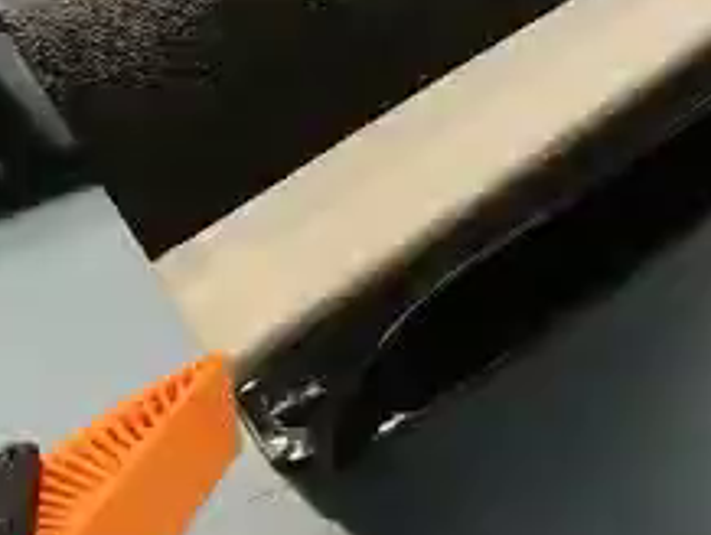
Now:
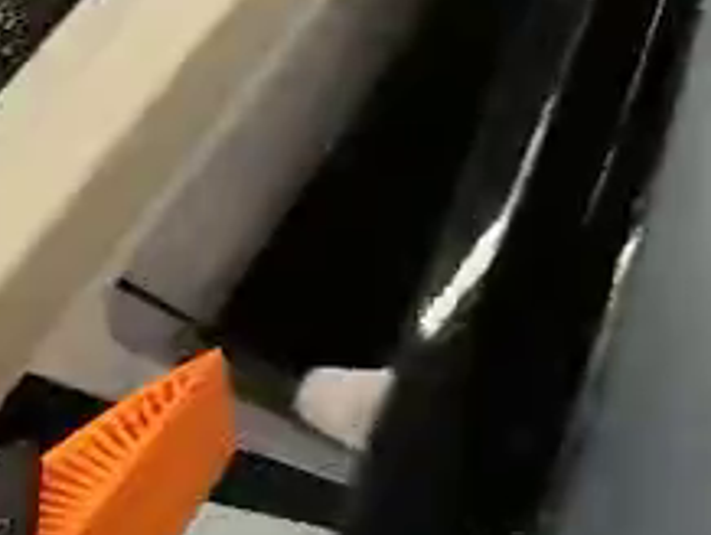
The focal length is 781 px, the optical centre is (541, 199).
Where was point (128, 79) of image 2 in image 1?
[479, 159]
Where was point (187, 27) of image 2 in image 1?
[538, 133]
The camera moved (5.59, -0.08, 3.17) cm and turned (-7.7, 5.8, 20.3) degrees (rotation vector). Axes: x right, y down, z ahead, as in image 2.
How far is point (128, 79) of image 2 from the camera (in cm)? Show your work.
In image 1: (479, 159)
Lens distortion: small
Without the rotation = (479, 159) rotated by (7.7, -5.8, -20.3) degrees = (369, 92)
Disparity in x = 369 - 128 = 241 px
Pixels from centre = 369 - 541 = -172 px
Depth = (focal length * move right - pixels from centre * move ahead) / disparity = (781 * 5.59 - (-172) * 3.17) / 241 = (4365.79 - (-545.24)) / 241 = 4911.03 / 241 = 20.4 cm
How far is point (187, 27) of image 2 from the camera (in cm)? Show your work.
In image 1: (538, 133)
Lens distortion: small
Without the rotation = (538, 133) rotated by (7.7, -5.8, -20.3) degrees = (417, 46)
Disparity in x = 417 - 187 = 230 px
Pixels from centre = 417 - 541 = -124 px
Depth = (focal length * move right - pixels from centre * move ahead) / disparity = (781 * 5.59 - (-124) * 3.17) / 230 = (4365.79 - (-393.08)) / 230 = 4758.87 / 230 = 20.7 cm
